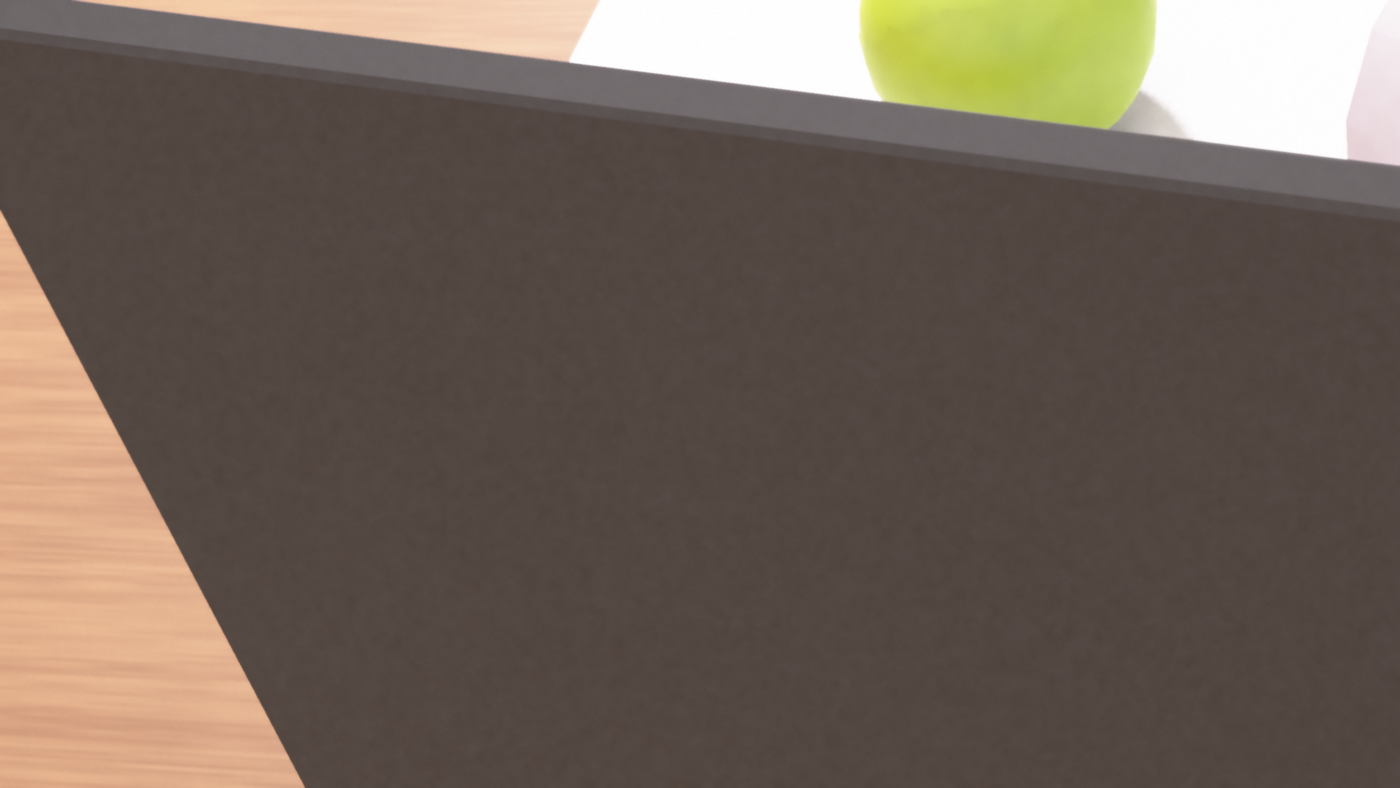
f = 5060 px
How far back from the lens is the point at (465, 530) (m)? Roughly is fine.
About 0.67 meters
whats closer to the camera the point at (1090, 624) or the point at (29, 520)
The point at (1090, 624)
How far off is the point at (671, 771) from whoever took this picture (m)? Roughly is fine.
About 0.70 meters
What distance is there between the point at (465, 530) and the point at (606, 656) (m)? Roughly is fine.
About 0.03 meters
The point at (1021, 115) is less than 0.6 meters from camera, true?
No
